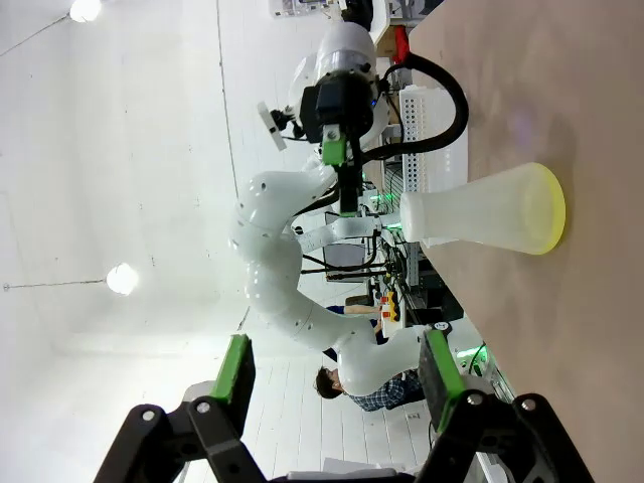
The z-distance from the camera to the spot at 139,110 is 3.66 m.
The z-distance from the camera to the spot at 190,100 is 3.74 m.
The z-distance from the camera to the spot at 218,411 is 0.10 m.
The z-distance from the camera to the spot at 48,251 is 3.44 m.
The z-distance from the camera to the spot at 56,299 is 3.55 m.
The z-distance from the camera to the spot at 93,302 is 4.10 m.
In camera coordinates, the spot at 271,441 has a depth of 2.69 m.
